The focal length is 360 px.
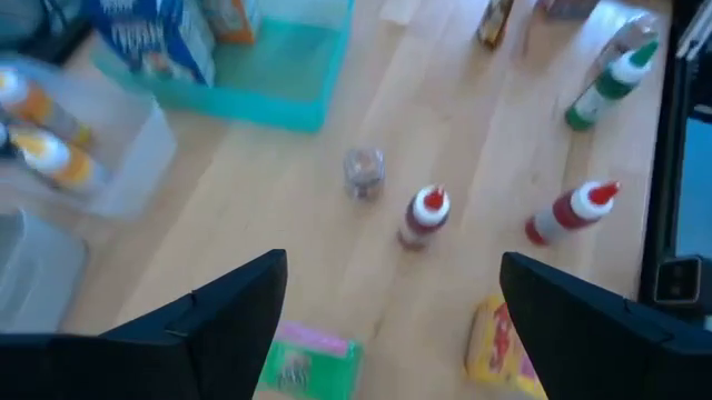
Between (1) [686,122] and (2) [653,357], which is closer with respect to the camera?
(2) [653,357]

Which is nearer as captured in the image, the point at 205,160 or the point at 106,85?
the point at 205,160

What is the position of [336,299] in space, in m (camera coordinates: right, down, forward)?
(-0.023, 0.094, 0.353)

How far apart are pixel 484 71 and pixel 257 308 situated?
45.4cm

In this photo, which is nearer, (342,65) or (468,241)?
(468,241)

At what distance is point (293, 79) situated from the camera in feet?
1.464

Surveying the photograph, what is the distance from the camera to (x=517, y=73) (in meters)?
0.453

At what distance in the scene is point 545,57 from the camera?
18.24 inches

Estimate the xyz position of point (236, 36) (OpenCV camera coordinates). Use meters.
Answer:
(-0.156, -0.212, 0.452)

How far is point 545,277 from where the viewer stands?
8.6cm

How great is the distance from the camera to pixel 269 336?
3.67 inches

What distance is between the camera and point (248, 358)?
8.0 cm

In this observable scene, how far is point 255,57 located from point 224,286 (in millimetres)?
444

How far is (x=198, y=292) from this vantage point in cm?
7.6

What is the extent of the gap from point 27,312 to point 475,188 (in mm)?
435

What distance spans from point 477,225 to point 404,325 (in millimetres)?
130

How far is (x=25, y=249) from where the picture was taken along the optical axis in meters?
0.294
